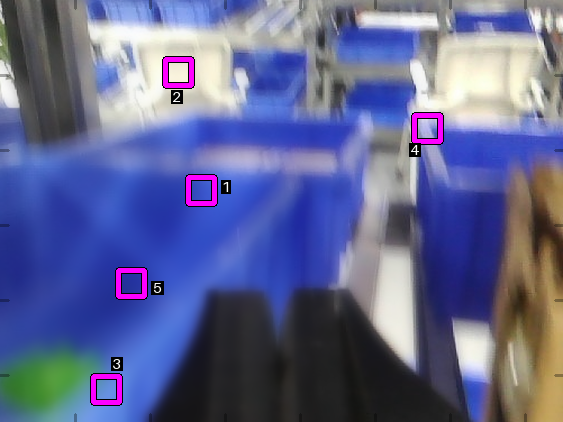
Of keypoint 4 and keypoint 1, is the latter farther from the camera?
no
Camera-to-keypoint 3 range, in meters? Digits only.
0.208
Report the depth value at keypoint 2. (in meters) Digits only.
2.003
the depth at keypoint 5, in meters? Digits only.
0.614
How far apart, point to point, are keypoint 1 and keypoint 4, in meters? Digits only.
0.421
